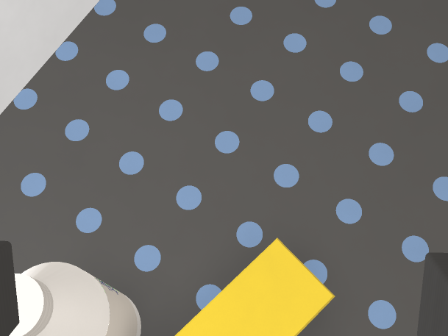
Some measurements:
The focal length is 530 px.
- lateral move to align with the bottle: left by 3 inches
- the bottle forward separation from the gripper tips along the gripper's axis: 5 inches
